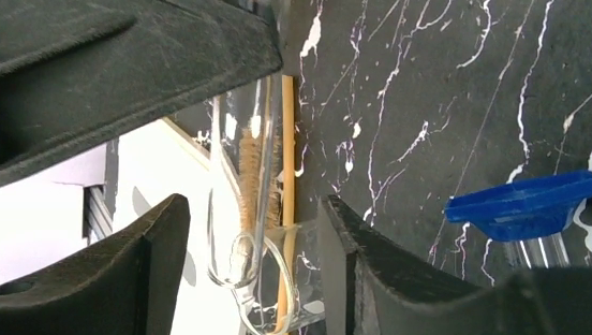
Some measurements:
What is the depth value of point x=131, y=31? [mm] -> 105 mm
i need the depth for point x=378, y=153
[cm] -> 26.1 cm
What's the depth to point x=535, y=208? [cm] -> 15.0 cm
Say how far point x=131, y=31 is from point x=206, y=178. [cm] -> 30.1 cm
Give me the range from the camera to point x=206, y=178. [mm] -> 401 mm
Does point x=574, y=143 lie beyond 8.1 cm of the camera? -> yes
